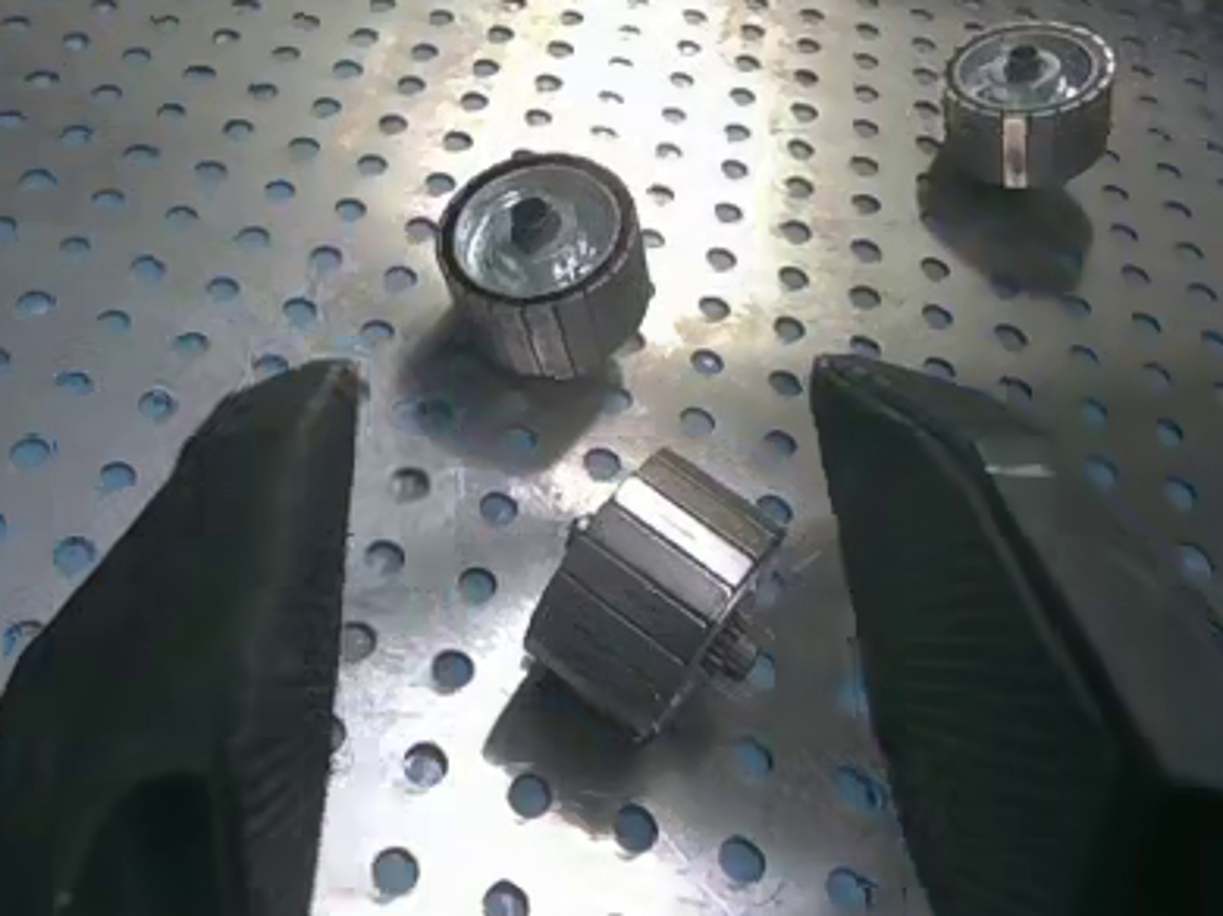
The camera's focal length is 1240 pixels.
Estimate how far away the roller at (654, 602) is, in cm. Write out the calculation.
True span ≈ 3.5 cm
Opposite edges: (585, 702), (732, 491)
Apparent span = √((732 − 585)² + (702 − 491)²) = 257 px
Depth = focal length × true span ÷ apparent span = 1240 × 3.5 ÷ 257 = 16.9 cm
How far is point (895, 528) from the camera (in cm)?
8.7
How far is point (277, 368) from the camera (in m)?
0.215
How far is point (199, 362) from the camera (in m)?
0.213
